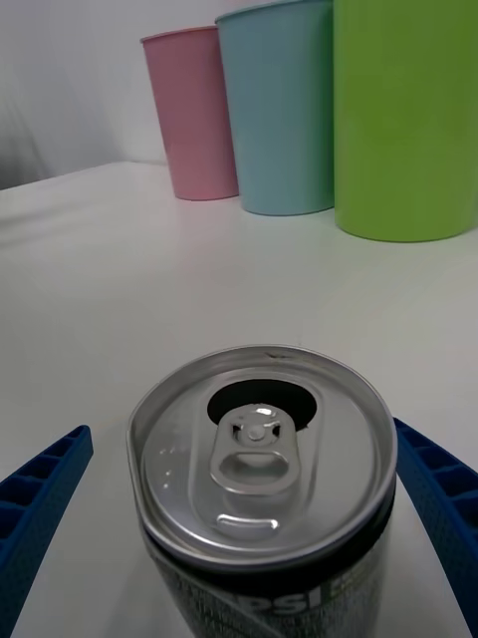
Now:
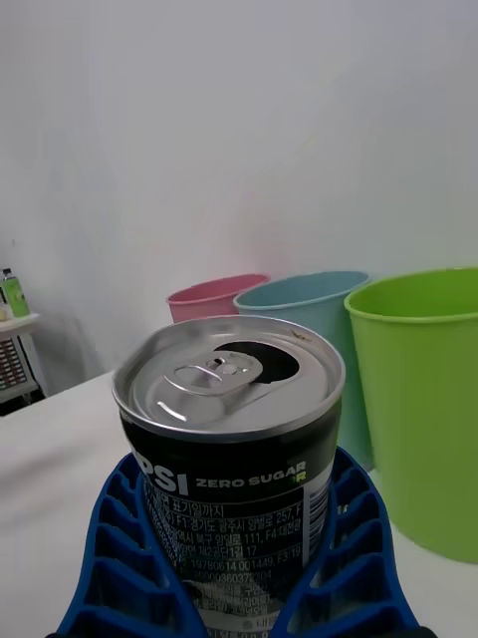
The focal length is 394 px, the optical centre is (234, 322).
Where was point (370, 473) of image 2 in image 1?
[328, 212]
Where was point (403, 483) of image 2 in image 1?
[358, 180]
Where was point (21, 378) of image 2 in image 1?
out of view
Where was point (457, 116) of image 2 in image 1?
out of view
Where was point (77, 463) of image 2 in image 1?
[47, 220]
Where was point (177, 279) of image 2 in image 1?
hidden
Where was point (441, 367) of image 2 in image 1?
[413, 24]
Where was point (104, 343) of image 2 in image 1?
[63, 162]
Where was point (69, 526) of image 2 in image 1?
[45, 249]
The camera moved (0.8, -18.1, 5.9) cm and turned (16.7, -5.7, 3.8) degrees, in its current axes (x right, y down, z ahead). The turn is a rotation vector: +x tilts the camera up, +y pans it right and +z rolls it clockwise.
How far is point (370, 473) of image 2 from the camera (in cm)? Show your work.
Match in image 1: (328, 212)
Lens distortion: small
Without the rotation = (328, 212) rotated by (-16.7, 5.7, -3.8) degrees = (362, 321)
Parallax in y = 321 - 473 = -152 px
Pixels from centre = 321 - 322 = -1 px
Depth = (focal length × move down - pixels from centre × move ahead) / parallax = (394 × (-18.1) - (-1) × 5.9) / (-152) = (-7131.4 - (-5.9)) / (-152) = -7125.5 / (-152) = 46.9 cm
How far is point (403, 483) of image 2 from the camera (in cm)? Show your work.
Match in image 1: (358, 180)
Lens distortion: small
Without the rotation = (358, 180) rotated by (-16.7, 5.7, -3.8) degrees = (388, 289)
Parallax in y = 289 - 483 = -194 px
Pixels from centre = 289 - 322 = -33 px
Depth = (focal length × move down - pixels from centre × move ahead) / parallax = (394 × (-18.1) - (-33) × 5.9) / (-194) = (-7131.4 - (-194.7)) / (-194) = -6936.7 / (-194) = 35.8 cm
